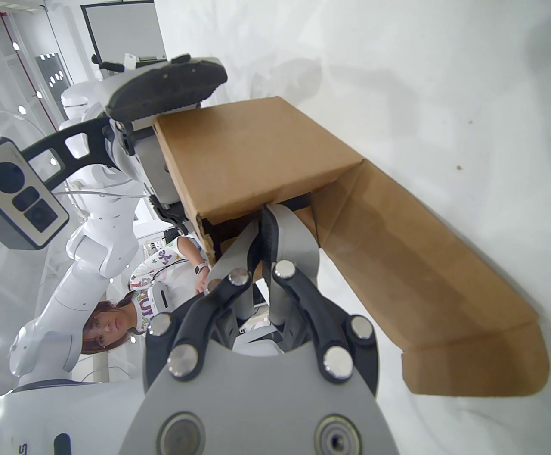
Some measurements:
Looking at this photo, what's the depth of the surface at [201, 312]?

0.069 m

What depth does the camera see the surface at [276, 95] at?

0.137 m

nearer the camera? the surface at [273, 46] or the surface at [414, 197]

the surface at [414, 197]

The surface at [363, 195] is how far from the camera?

0.102 m

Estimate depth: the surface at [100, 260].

0.387 m

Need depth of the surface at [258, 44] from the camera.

0.133 m

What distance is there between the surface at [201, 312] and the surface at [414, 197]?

0.091 m

